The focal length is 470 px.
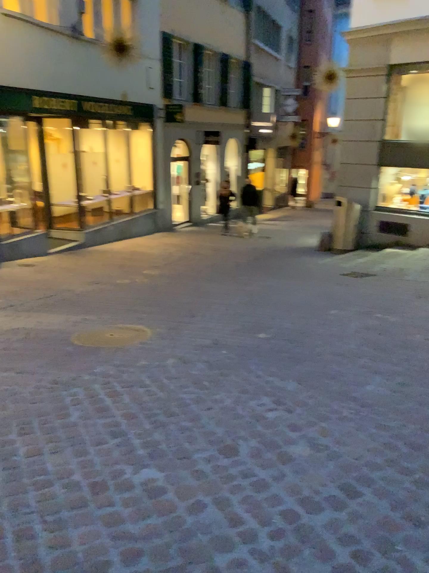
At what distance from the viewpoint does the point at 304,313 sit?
4734 mm

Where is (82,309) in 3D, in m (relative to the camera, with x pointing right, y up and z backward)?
(-1.38, -0.30, -5.00)

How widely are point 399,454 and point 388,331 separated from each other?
6.60 ft

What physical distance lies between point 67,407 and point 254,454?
1138 mm

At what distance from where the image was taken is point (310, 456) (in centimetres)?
226

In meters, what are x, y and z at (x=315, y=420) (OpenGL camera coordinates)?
(0.56, -0.77, -2.61)

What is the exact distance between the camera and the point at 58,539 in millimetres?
1726

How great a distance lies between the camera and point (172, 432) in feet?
8.13

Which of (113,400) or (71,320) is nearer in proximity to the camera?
(113,400)

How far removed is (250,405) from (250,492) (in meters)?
0.81

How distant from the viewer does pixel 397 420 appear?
8.57 ft

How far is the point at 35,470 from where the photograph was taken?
213cm

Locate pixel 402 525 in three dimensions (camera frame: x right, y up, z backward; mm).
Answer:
(726, -944, -1822)

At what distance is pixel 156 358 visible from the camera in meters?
3.53

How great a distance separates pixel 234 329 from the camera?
420 centimetres

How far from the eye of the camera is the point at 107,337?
158 inches

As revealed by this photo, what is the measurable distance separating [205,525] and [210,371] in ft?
4.92

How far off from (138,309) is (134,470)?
113 inches

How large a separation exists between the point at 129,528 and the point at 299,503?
683 millimetres
